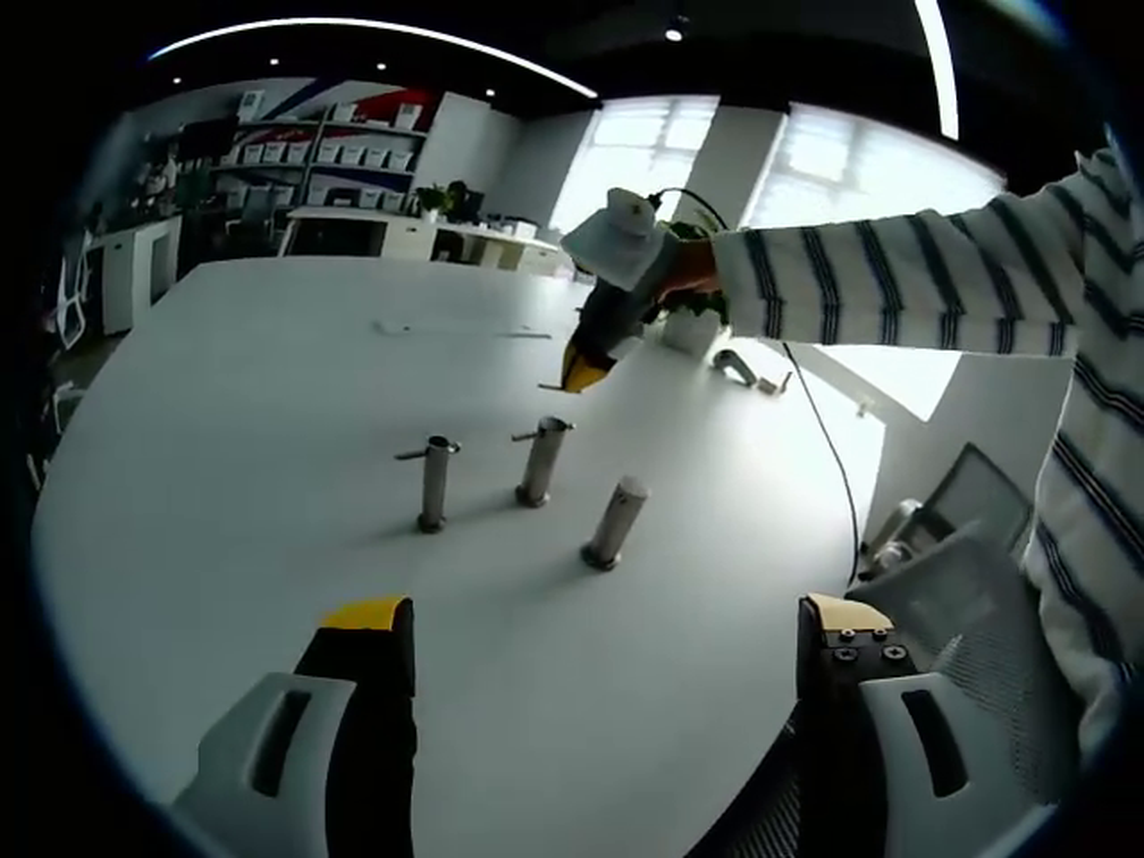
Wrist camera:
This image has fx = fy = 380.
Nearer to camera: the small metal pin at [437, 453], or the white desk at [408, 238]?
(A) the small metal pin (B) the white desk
(A)
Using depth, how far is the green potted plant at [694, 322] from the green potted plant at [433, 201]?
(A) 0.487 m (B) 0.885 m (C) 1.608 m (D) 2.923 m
(D)
